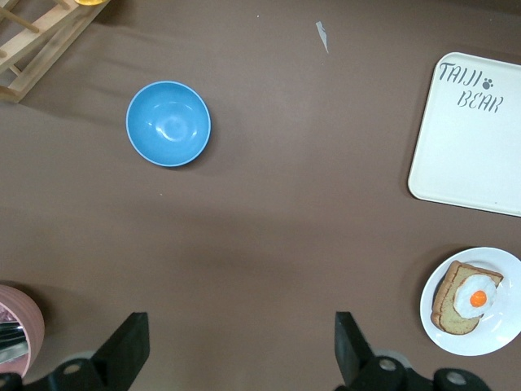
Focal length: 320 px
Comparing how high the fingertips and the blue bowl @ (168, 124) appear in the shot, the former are lower.
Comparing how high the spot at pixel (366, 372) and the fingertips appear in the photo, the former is lower.
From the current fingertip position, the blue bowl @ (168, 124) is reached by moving 152 mm to the left, 156 mm up and 388 mm forward.
